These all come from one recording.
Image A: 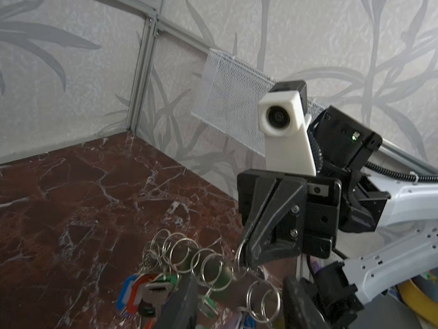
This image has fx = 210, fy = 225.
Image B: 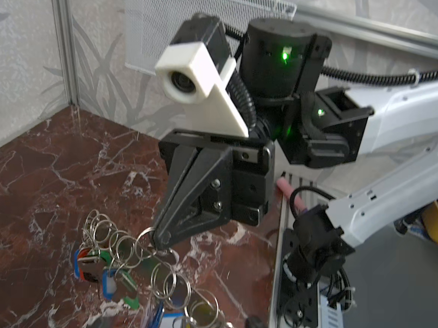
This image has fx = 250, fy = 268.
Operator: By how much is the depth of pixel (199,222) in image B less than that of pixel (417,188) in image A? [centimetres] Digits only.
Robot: 6.8
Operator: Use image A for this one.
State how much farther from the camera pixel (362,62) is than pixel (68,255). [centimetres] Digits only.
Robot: 12.4
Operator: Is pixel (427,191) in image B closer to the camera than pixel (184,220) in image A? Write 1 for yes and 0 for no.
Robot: 1
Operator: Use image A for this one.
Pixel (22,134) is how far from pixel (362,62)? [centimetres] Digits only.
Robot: 87.5
